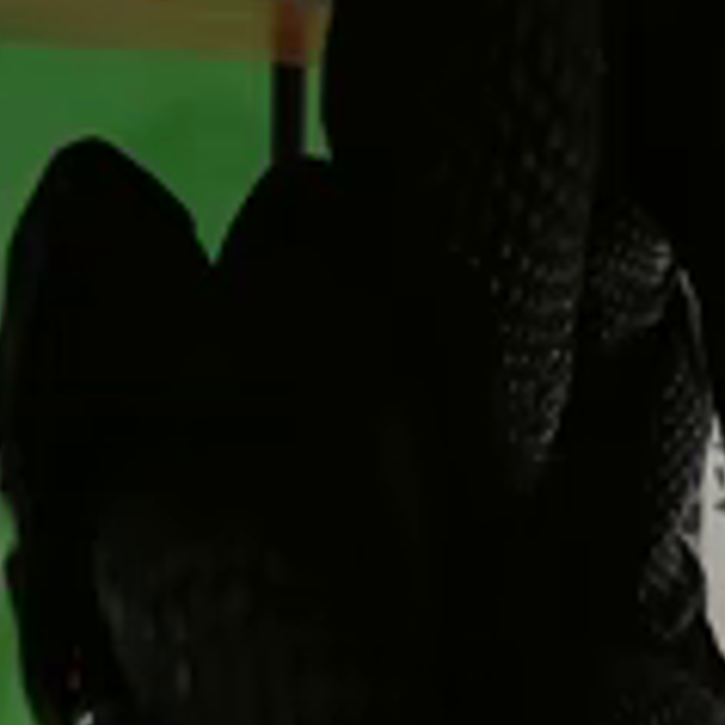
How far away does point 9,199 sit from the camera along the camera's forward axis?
1.238 meters

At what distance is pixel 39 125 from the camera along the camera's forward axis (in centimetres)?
124.0

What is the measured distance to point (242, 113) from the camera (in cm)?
127.9

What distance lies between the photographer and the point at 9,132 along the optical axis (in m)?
1.231
